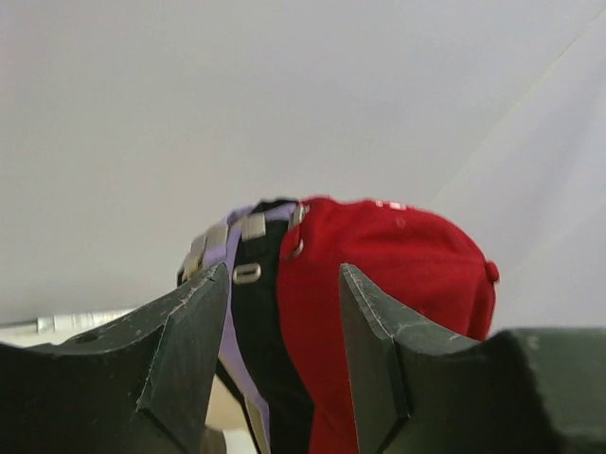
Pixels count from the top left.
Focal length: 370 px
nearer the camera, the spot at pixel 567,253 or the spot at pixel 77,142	The spot at pixel 77,142.
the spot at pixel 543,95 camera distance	72.0 cm.
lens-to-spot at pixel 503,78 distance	69.2 cm.
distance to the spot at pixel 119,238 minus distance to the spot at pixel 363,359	47.6 cm.
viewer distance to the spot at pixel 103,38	36.6 cm.
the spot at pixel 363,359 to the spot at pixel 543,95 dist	83.7 cm.
